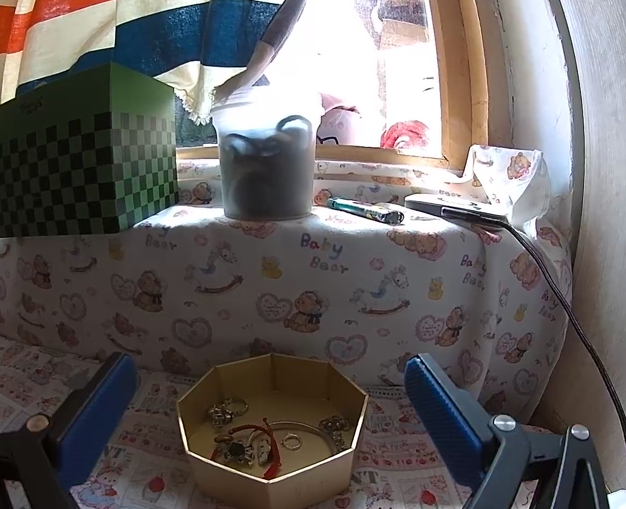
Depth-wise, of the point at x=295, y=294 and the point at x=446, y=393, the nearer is the point at x=446, y=393.
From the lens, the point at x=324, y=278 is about twenty-four centimetres away.
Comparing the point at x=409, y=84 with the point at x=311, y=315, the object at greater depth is the point at x=409, y=84.
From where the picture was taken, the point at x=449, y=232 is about twenty-four centimetres away.
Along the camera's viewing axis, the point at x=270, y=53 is twenty centimetres out.
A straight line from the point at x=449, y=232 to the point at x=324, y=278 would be eleven centimetres long.
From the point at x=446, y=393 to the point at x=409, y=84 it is forty-nine centimetres.
